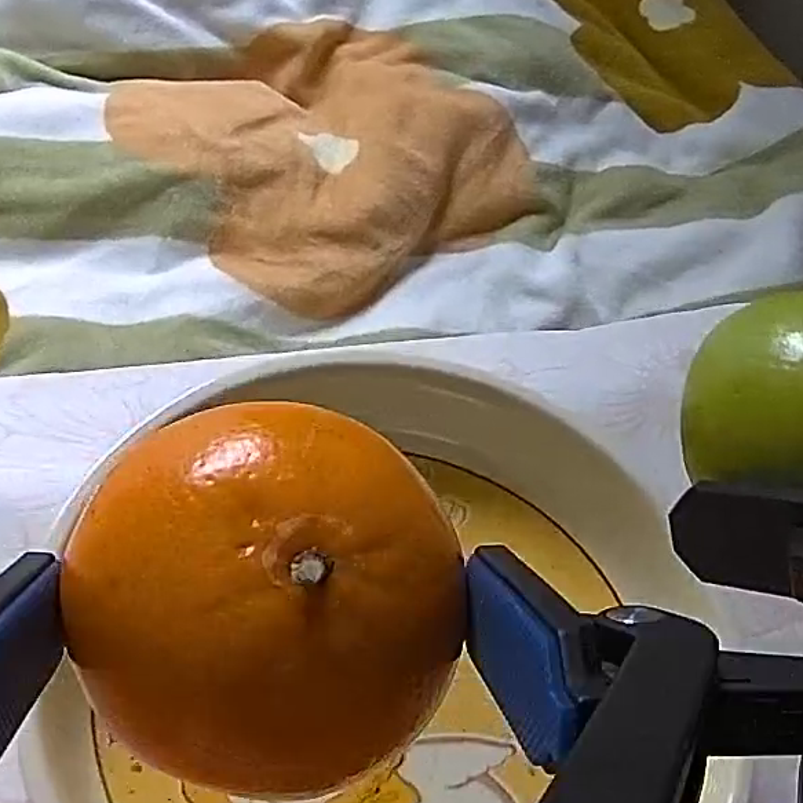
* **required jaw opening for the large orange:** 0.055 metres
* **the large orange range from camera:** 0.126 metres
